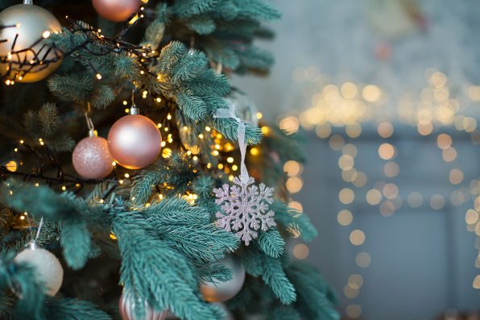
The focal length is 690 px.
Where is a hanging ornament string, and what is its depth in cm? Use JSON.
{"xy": [238, 135], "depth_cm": 98.6}
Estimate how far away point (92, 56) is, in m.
0.992
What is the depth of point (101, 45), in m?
0.993
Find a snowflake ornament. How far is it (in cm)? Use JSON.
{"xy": [245, 208], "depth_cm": 101.6}
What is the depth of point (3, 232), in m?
1.007
